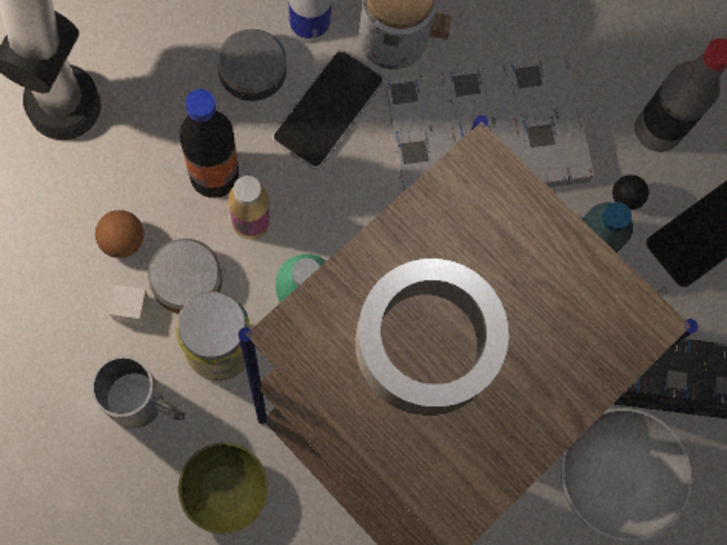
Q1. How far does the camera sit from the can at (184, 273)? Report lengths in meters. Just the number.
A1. 1.4

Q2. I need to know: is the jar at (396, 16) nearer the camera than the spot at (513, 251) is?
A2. no

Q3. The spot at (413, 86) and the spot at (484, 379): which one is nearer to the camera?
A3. spot at (484, 379)

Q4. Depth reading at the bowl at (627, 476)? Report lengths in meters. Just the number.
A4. 1.4

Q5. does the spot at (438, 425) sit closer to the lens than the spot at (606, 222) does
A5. yes

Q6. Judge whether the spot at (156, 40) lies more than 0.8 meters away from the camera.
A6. yes

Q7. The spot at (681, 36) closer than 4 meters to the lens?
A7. yes

